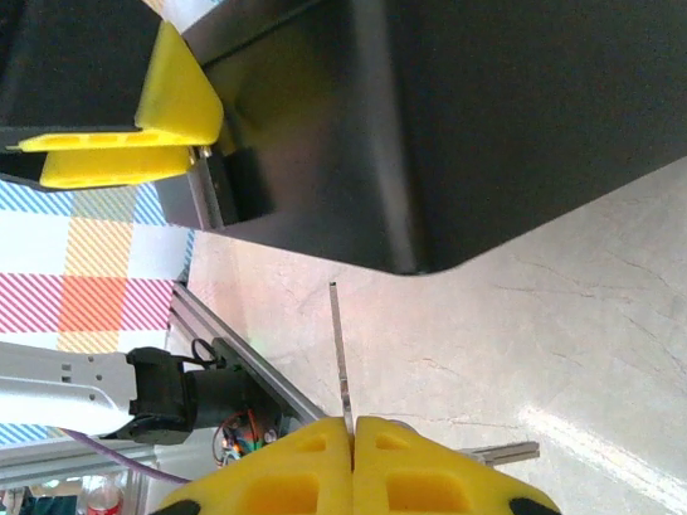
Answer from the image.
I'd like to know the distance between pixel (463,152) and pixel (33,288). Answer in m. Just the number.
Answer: 0.747
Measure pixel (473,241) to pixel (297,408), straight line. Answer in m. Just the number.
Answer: 0.381
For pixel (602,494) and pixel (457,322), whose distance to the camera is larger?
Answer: pixel (457,322)
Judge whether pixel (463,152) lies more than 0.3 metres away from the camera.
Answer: no
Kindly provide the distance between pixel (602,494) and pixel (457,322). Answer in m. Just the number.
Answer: 0.121
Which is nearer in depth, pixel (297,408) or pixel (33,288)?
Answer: pixel (297,408)
